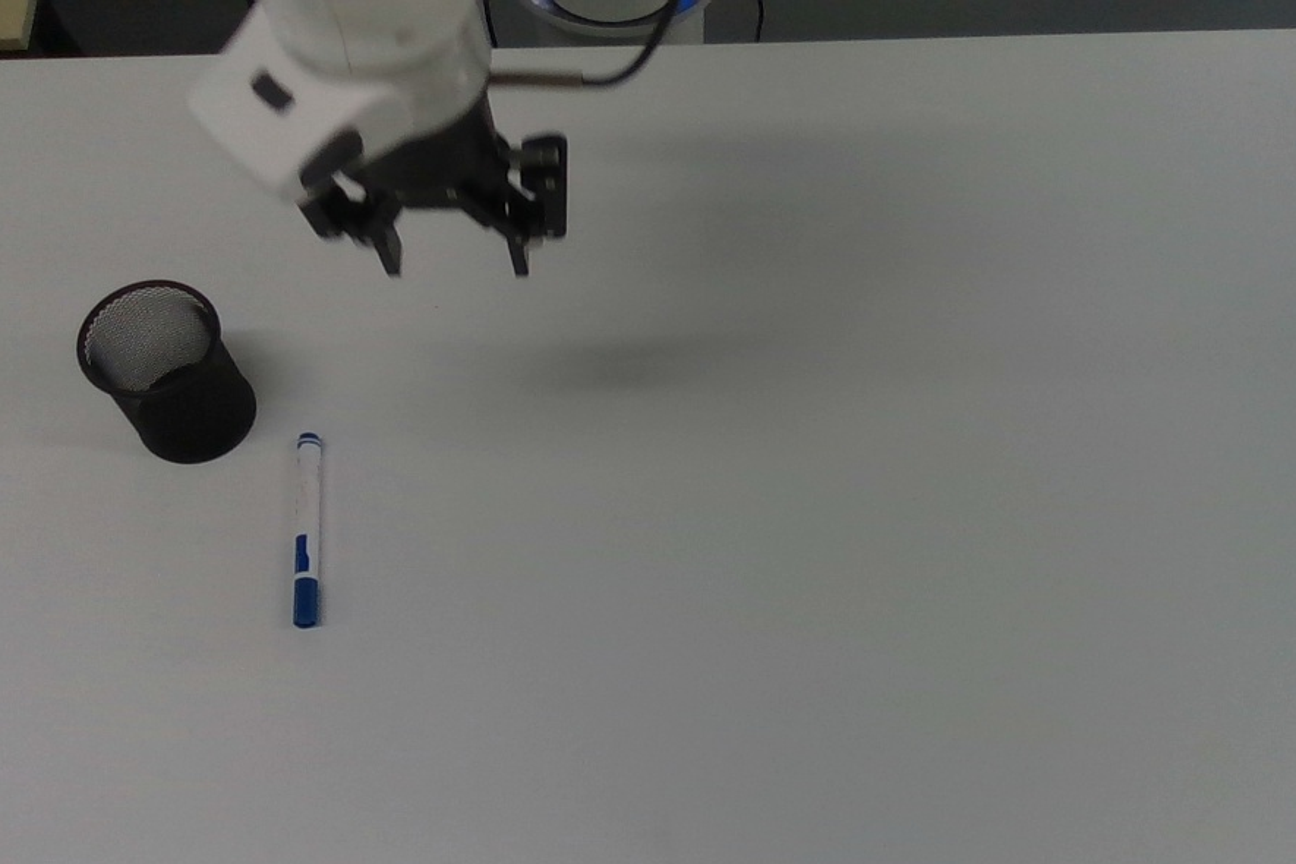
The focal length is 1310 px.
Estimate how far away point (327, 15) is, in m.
0.497
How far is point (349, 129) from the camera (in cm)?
53.7
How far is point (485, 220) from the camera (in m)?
0.672
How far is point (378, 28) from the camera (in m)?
0.504
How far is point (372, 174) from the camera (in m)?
0.604
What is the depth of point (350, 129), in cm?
53.7
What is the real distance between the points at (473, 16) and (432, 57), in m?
0.027
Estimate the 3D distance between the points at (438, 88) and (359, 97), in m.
0.036
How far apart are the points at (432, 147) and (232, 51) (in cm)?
9.1
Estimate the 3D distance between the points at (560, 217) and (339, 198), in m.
0.119
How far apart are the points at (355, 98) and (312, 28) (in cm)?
3.1
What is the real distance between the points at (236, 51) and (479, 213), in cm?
15.6
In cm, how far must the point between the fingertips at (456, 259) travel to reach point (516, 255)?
4.5
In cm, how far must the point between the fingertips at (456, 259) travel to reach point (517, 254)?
4.7
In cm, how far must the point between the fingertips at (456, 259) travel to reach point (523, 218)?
6.7
